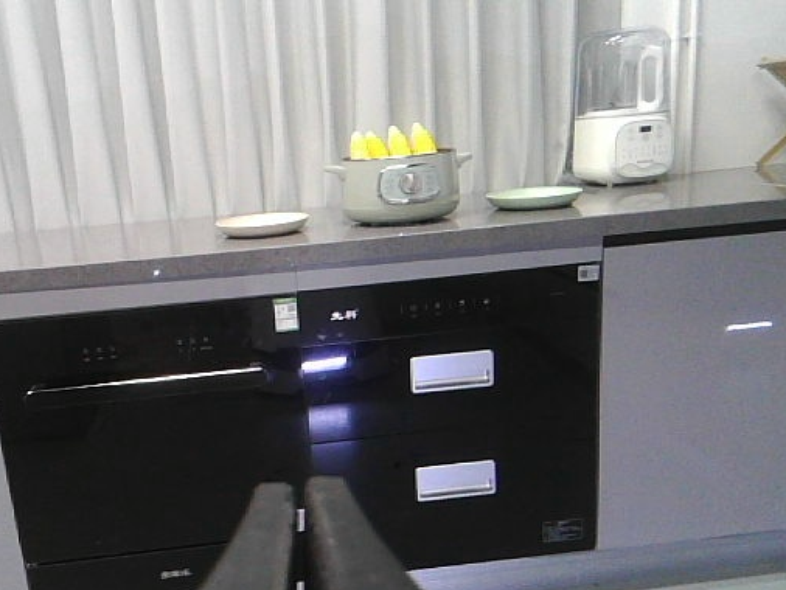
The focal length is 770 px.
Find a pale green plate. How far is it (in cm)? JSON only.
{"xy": [533, 197], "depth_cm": 155.7}
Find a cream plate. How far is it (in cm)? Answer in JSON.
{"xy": [263, 224], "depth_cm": 159.7}
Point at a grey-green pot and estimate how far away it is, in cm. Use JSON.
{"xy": [399, 190], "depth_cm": 147.6}
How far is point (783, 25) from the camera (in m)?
1.975
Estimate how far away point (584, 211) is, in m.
1.500
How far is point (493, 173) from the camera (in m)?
2.043
